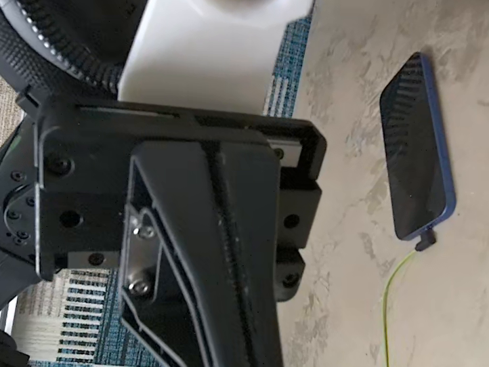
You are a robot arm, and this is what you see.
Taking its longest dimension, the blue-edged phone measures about 16 centimetres.
